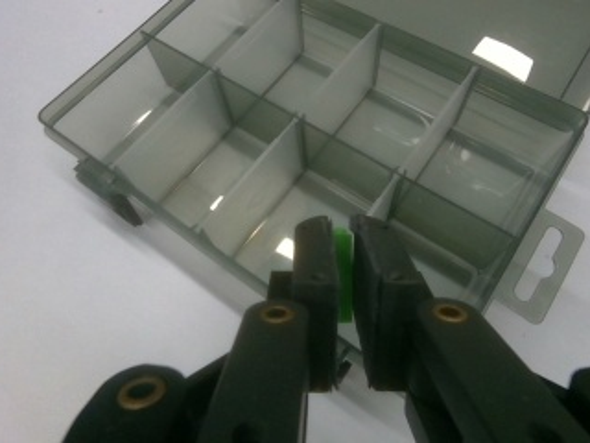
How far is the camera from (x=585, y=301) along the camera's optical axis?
0.167 m

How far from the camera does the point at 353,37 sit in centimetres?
21.7

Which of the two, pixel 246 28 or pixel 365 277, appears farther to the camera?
pixel 246 28

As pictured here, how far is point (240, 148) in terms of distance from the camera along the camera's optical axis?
211mm

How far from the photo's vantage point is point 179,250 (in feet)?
0.635

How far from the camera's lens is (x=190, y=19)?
8.33 inches

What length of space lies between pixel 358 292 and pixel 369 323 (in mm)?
10

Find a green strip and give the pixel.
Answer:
[340,264]

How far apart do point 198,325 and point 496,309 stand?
5.13 inches

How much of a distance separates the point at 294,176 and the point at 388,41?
0.255 feet

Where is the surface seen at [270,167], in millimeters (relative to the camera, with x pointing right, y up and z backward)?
(-10, 23, -168)

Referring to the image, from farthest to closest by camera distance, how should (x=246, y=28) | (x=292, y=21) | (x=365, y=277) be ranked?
(x=246, y=28)
(x=292, y=21)
(x=365, y=277)

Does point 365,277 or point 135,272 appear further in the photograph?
point 135,272

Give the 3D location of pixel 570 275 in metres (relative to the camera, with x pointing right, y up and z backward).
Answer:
(0.121, -0.024, -0.171)

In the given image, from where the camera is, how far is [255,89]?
21.6cm

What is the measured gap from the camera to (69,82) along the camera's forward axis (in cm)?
24.4

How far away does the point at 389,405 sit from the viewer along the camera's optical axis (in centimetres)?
15.9
